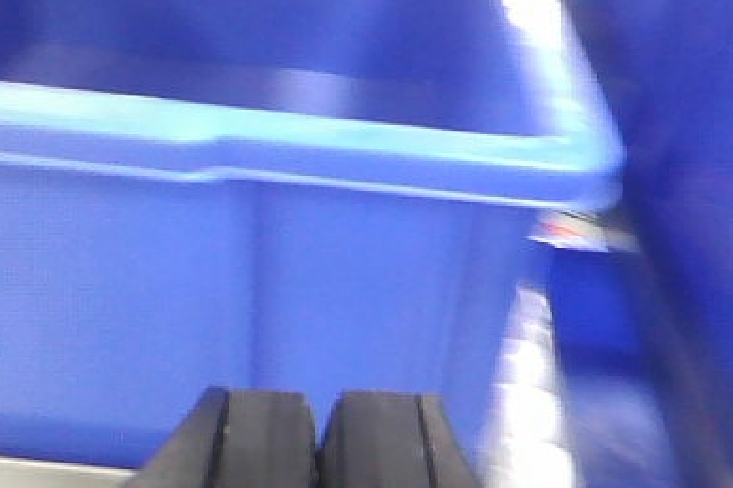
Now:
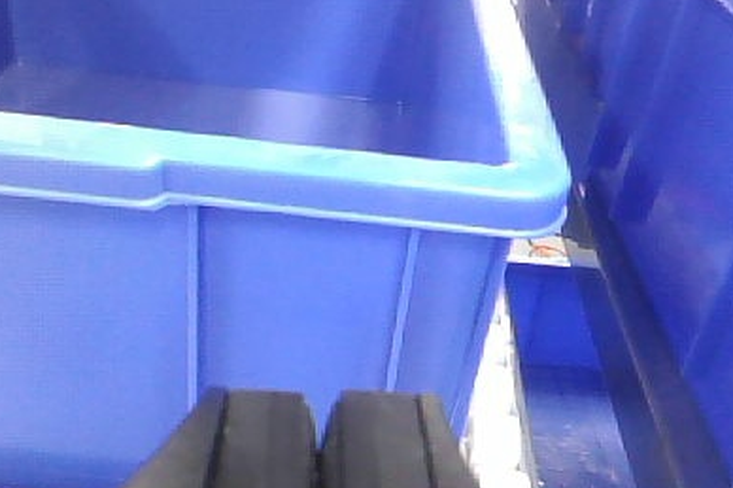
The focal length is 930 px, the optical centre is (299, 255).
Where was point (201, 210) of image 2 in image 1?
[255, 184]
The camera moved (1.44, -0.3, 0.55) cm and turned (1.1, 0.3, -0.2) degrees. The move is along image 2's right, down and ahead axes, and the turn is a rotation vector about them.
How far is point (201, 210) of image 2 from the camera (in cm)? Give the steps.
Same point in image 1: (255, 184)
Lens distortion: small
Without the rotation = (255, 184) rotated by (-1.1, -0.3, 0.2) degrees = (250, 202)
Parallax in x = 250 - 201 = 49 px
Pixels from centre = 250 - 299 = -49 px
Depth = (focal length × move right - pixels from centre × move ahead) / parallax = (930 × 1.44 - (-49) × 0.55) / 49 = (1339.2 - (-26.95)) / 49 = 1366.15 / 49 = 27.9 cm
